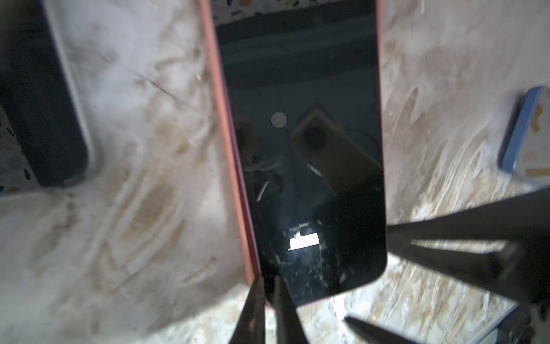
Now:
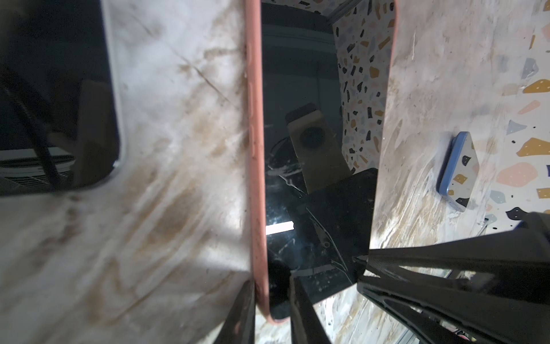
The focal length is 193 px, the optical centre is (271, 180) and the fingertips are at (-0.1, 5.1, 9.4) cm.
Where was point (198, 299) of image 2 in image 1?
[183, 280]
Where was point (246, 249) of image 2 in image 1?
[225, 237]
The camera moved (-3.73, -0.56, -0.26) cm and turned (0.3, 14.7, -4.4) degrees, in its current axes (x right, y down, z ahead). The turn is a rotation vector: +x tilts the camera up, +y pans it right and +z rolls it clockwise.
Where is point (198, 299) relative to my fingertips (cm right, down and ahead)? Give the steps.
Match in image 1: (183, 280)
Lens distortion: small
Without the rotation = (183, 280) rotated by (-0.3, -14.7, 4.4) degrees = (104, 289)
Parallax in x = 104 - 198 = -94 px
Pixels from centre = 104 - 271 = -167 px
Depth = (focal length * move right - pixels from centre * move ahead) / parallax = (193 * (-3.73) - (-167) * (-0.26)) / (-94) = (-719.89 - 43.42) / (-94) = -763.31 / (-94) = 8.1 cm
Right of the camera: about -3.1 cm
Down from the camera: about 4.7 cm
Offset = (right, down, depth) - fingertips = (-3.1, 4.7, 8.1) - (-0.1, 5.1, 9.4) = (-3.0, -0.4, -1.3) cm
Between the fingers? maybe
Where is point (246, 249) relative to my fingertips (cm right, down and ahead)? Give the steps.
Match in image 1: (225, 237)
Lens distortion: small
Without the rotation = (225, 237) rotated by (-0.3, -14.7, 4.4) degrees = (163, 238)
Parallax in x = 163 - 246 = -83 px
Pixels from centre = 163 - 271 = -108 px
Depth = (focal length * move right - pixels from centre * move ahead) / parallax = (193 * (-3.73) - (-108) * (-0.26)) / (-83) = (-719.89 - 28.08) / (-83) = -747.97 / (-83) = 9.0 cm
Right of the camera: about -1.2 cm
Down from the camera: about 3.0 cm
Offset = (right, down, depth) - fingertips = (-1.2, 3.0, 9.0) - (-0.1, 5.1, 9.4) = (-1.1, -2.1, -0.4) cm
Between the fingers? no
